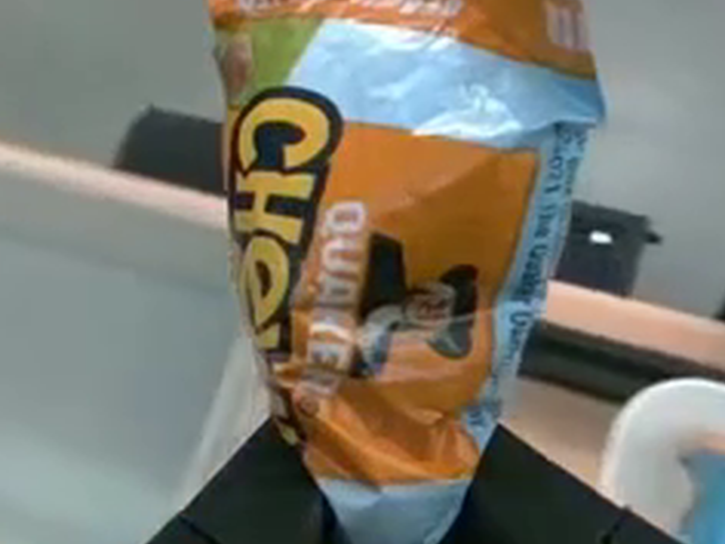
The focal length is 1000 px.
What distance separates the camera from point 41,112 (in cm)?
153.2

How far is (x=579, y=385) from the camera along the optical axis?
0.398m

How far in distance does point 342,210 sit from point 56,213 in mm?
358

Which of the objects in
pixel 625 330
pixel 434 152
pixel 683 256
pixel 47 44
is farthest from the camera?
pixel 47 44

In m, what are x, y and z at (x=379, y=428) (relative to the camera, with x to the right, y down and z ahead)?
(0.001, 0.013, 0.083)

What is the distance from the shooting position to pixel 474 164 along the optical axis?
0.265 ft

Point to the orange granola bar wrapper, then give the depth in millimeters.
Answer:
[391, 213], 81 millimeters

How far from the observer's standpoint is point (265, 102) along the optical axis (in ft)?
0.275

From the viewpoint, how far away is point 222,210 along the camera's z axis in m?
0.369

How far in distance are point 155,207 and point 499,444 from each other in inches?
11.65

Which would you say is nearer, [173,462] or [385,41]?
[385,41]

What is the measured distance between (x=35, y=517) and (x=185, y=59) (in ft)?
3.936

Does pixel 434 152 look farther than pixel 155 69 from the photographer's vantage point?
No

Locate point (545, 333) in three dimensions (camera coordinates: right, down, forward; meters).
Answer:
(0.071, 0.024, 0.401)

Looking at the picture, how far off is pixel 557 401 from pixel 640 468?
0.080 meters

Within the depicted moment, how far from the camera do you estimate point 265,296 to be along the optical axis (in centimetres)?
8.5

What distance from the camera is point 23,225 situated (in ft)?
1.456

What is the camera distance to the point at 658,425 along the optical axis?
12.66 inches
